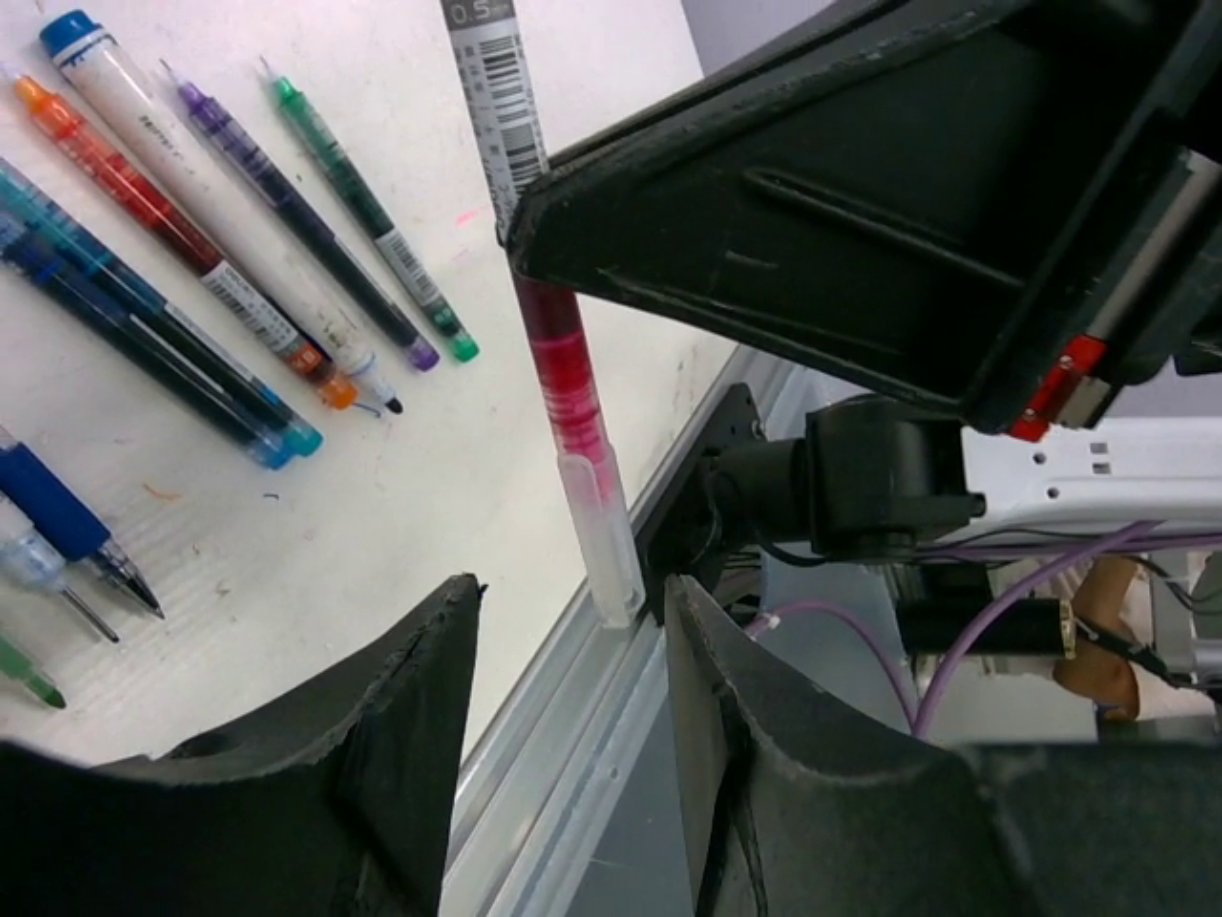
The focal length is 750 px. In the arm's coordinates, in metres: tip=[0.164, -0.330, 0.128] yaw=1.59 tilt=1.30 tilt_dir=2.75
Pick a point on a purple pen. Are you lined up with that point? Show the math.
Purple pen: at (226, 134)
Spot straight below the gripper: (241, 602)
Offset right in the picture ≈ -0.027 m
Offset up in the picture ≈ 0.136 m
Picture right, in the arm's axes = (cos(yaw), sin(yaw)) = (cos(1.59), sin(1.59)) = (-0.019, 1.000)
Picture up, in the arm's axes = (-sin(yaw), cos(yaw)) = (-1.000, -0.019)
Move = offset right × picture right + offset up × picture up = -0.027 × (-0.019, 1.000) + 0.136 × (-1.000, -0.019) = (-0.135, -0.030) m
Target = tip + move = (0.164, -0.330) + (-0.135, -0.030) = (0.029, -0.360) m
Distance to move = √((-0.135)² + (-0.030)²) = 0.138 m
Lined up (within 0.02 m)? 0.138 ≥ 0.02, so no
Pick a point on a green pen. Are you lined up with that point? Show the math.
Green pen: at (294, 106)
Spot straight below the gripper: (241, 602)
Offset right in the picture ≈ -0.007 m, after correcting for the viewing angle (in raw pixels, the point is right of the landing spot)
Offset up in the picture ≈ 0.161 m
Picture right, in the arm's axes = (cos(yaw), sin(yaw)) = (cos(1.59), sin(1.59)) = (-0.019, 1.000)
Picture up, in the arm's axes = (-sin(yaw), cos(yaw)) = (-1.000, -0.019)
Move = offset right × picture right + offset up × picture up = -0.007 × (-0.019, 1.000) + 0.161 × (-1.000, -0.019) = (-0.161, -0.010) m
Target = tip + move = (0.164, -0.330) + (-0.161, -0.010) = (0.003, -0.340) m
Distance to move = √((-0.161)² + (-0.010)²) = 0.161 m
Lined up (within 0.02 m)? 0.161 ≥ 0.02, so no
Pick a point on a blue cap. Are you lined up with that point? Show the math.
Blue cap: at (65, 29)
Spot straight below the gripper: (241, 602)
Offset right in the picture ≈ -0.070 m
Offset up in the picture ≈ 0.135 m
Picture right, in the arm's axes = (cos(yaw), sin(yaw)) = (cos(1.59), sin(1.59)) = (-0.019, 1.000)
Picture up, in the arm's axes = (-sin(yaw), cos(yaw)) = (-1.000, -0.019)
Move = offset right × picture right + offset up × picture up = -0.070 × (-0.019, 1.000) + 0.135 × (-1.000, -0.019) = (-0.134, -0.073) m
Target = tip + move = (0.164, -0.330) + (-0.134, -0.073) = (0.030, -0.403) m
Distance to move = √((-0.134)² + (-0.073)²) = 0.153 m
Lined up (within 0.02 m)? 0.153 ≥ 0.02, so no
